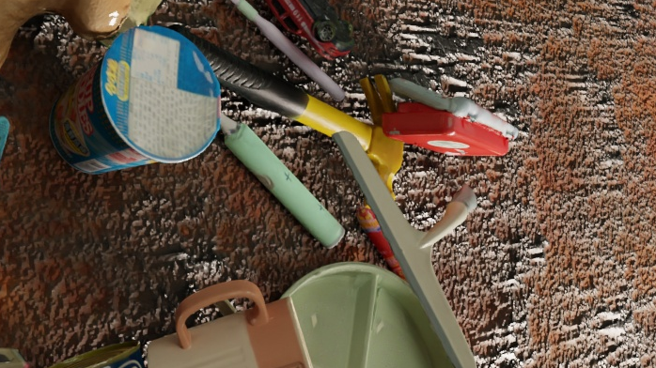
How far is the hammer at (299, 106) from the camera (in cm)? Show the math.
Opposite edges: (169, 24), (399, 167)
Actual size across the line of sight ~ 24.4 cm
Apparent size = sqrt((399 - 169)**2 + (167 - 24)**2) = 271 px
Focal length ~ 860 px
Depth = focal length * actual size / apparent size = 860 * 24.4 / 271 = 77.4 cm
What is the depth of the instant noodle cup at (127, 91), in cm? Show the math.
Opposite edges: (50, 113), (220, 113)
Actual size across the line of sight ~ 12.4 cm
Apparent size = 220 - 50 = 170 px
Depth = focal length * actual size / apparent size = 860 * 12.4 / 170 = 62.7 cm
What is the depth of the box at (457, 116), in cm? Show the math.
Opposite edges: (384, 112), (508, 150)
Actual size across the line of sight ~ 13.1 cm
Apparent size = sqrt((508 - 384)**2 + (150 - 112)**2) = 130 px
Depth = focal length * actual size / apparent size = 860 * 13.1 / 130 = 86.7 cm
